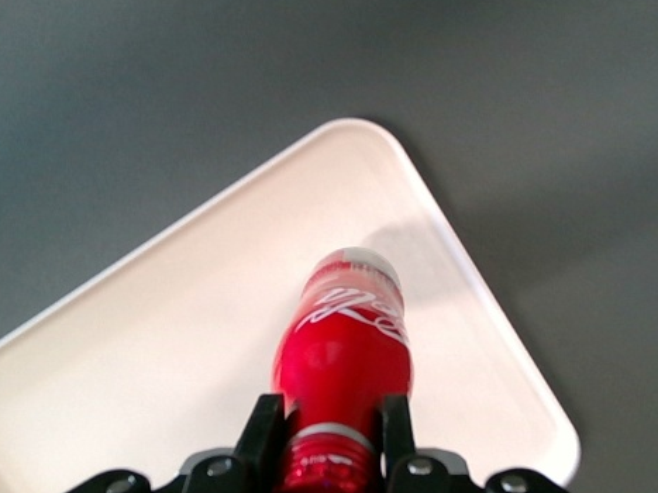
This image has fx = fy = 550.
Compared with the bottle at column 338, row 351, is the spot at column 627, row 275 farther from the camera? yes
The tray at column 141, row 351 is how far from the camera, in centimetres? Looks like 32.7 centimetres.
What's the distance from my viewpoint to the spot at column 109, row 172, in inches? 12.4 inches.
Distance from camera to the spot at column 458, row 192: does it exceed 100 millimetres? yes
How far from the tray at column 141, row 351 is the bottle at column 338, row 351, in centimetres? My estimate is 20.7 centimetres.
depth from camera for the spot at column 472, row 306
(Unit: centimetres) Maybe 29.5 centimetres.
